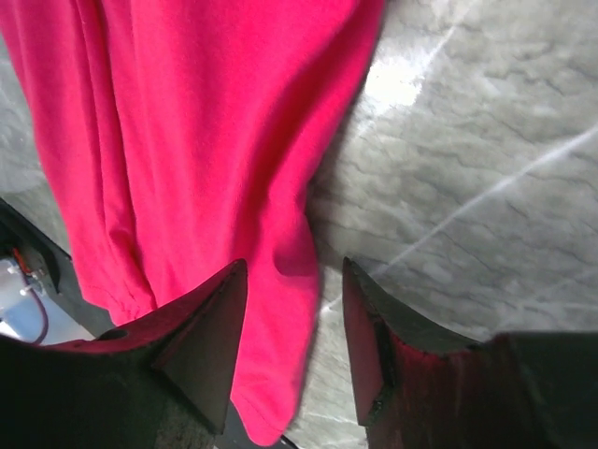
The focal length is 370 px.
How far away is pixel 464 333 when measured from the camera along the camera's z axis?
5.25 inches

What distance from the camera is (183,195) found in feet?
0.521

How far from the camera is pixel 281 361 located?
19.4 cm

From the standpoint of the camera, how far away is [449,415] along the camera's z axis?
4.4cm

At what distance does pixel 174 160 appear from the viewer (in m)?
0.153

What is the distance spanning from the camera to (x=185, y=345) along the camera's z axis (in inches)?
2.94

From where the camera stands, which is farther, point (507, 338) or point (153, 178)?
point (153, 178)

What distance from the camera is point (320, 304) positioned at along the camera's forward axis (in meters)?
0.172

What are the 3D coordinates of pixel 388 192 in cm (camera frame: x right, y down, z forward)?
(2.7, -1.0, 12.3)

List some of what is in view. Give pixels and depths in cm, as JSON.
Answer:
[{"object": "shirt", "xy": [224, 141], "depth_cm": 13.3}]

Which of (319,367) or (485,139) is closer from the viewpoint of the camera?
(485,139)

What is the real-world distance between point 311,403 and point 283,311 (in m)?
0.084

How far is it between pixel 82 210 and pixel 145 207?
76mm

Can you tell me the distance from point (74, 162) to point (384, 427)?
231 millimetres

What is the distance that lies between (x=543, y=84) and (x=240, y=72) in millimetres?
84

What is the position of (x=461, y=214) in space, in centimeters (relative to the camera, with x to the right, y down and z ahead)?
(4.8, -0.2, 11.3)

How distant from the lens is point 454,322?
13.4 cm
